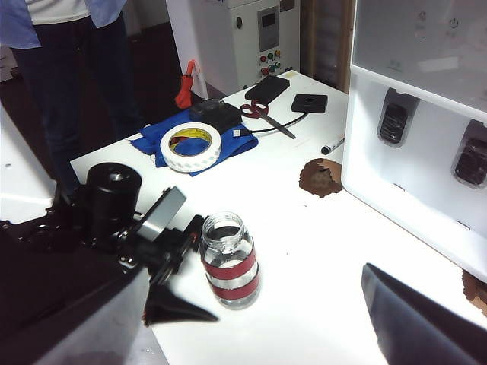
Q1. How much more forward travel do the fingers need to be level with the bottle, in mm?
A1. 218 mm

